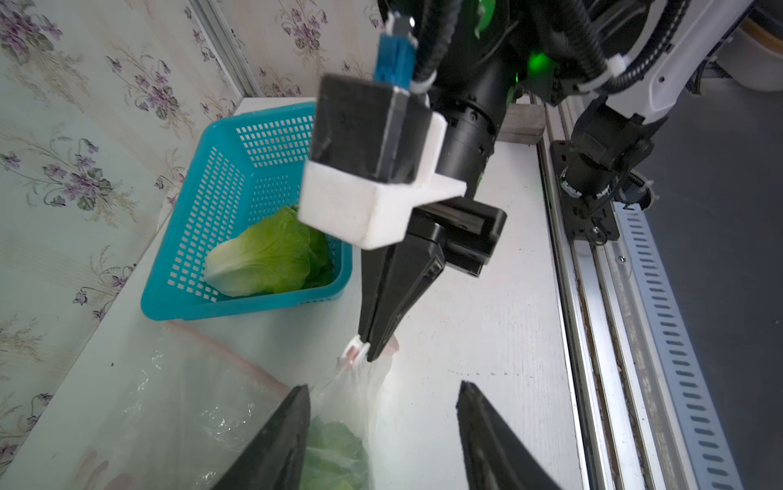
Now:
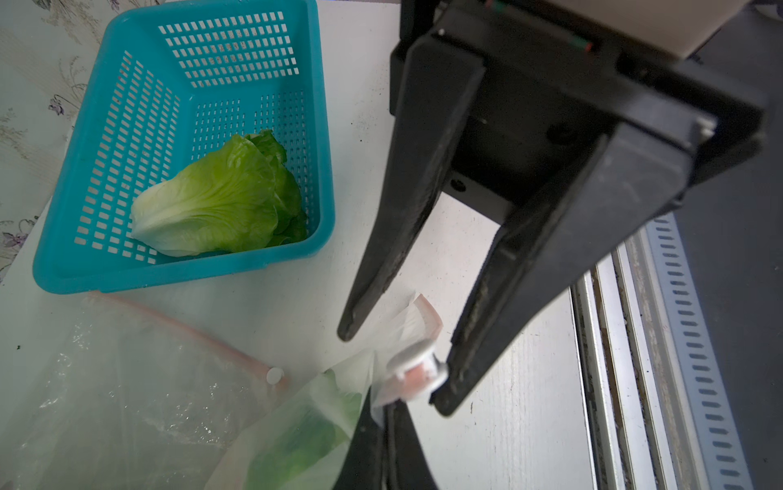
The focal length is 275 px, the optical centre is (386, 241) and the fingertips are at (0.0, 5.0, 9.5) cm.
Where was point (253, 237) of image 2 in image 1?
[291, 281]
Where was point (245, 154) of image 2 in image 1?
[290, 219]
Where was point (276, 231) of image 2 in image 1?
[308, 277]
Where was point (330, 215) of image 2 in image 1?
[348, 266]
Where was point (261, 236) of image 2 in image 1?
[296, 281]
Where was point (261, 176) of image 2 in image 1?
[300, 236]
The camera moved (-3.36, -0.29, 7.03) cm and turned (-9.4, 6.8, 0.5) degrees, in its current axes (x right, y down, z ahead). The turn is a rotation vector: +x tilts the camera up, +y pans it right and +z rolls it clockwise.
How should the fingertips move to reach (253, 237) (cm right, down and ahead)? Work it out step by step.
Same point in image 1: (291, 281)
Lens distortion: small
With the camera's turn undone = (291, 281) rotated by (9.4, -6.8, -0.5) degrees = (254, 237)
Shift in x = 254 − 253 = 1 px, too small to triangulate
Depth ≈ 27.8 cm
Right of the camera = (x − centre x) × depth ÷ focal length = (253 − 386) × 27.8 ÷ 275 = -13.4 cm
Down from the camera = (y − centre y) × depth ÷ focal length = (237 − 241) × 27.8 ÷ 275 = -0.4 cm
Offset = (right, down, depth) − fingertips = (-13.4, -0.4, 27.8) − (0.0, 5.0, 9.5) = (-13.4, -5.4, 18.3) cm
Would closing now pinch that exact spot? no
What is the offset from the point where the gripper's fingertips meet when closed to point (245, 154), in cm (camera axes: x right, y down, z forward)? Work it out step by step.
Same point in image 1: (290, 219)
Lens distortion: small, but non-square pixels can throw off triangulation
Depth ≈ 27.8 cm
Right of the camera ≈ -14.3 cm
Down from the camera ≈ -8.3 cm
Offset = (right, down, depth) − fingertips = (-14.3, -8.3, 27.8) − (0.0, 5.0, 9.5) = (-14.3, -13.3, 18.3) cm
Would closing now pinch that exact spot? no
